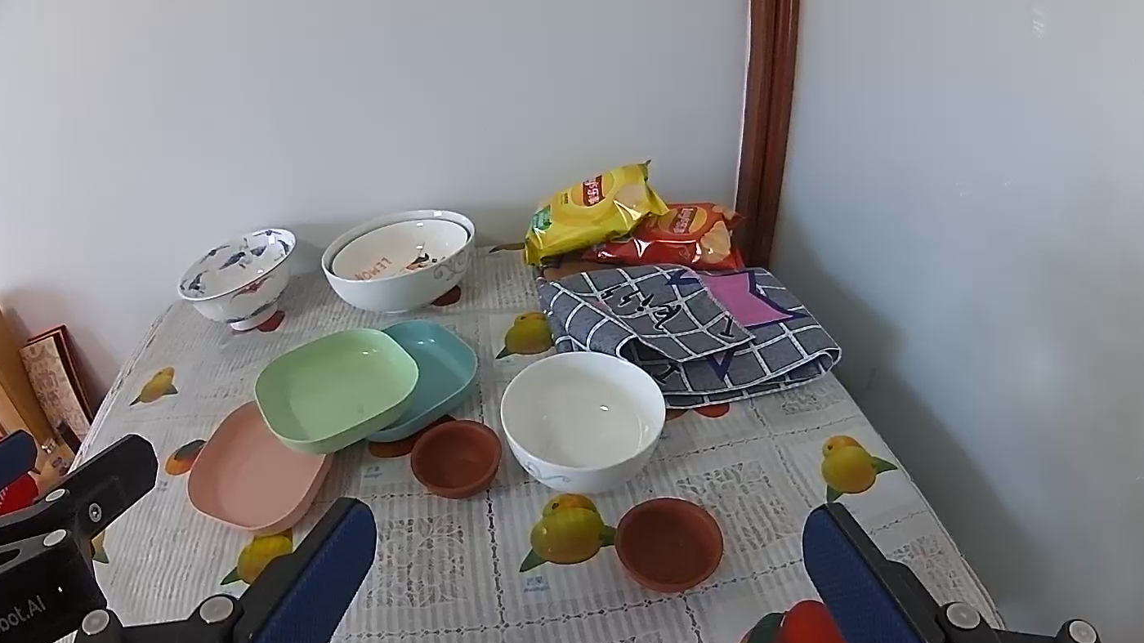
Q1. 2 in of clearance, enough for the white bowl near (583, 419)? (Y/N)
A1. N

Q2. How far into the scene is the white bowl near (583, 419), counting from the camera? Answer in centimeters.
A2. 41.3 cm

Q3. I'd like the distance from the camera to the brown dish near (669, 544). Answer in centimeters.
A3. 32.2 cm

